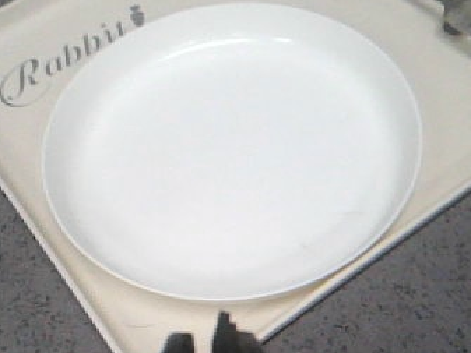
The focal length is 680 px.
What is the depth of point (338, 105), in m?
0.357
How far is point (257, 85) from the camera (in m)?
0.372
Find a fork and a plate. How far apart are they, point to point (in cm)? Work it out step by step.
Fork: pixel (470, 18), depth ~ 36.9 cm
Plate: pixel (234, 148), depth ~ 35.1 cm
Gap across the image ~ 14.6 cm
Depth gap = 36.9 - 35.1 = 1.8 cm
Straight-line distance = sqrt(gap across the image**2 + depth gap**2) = sqrt(14.6**2 + 1.8**2) = 14.7 cm
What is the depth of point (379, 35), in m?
0.386
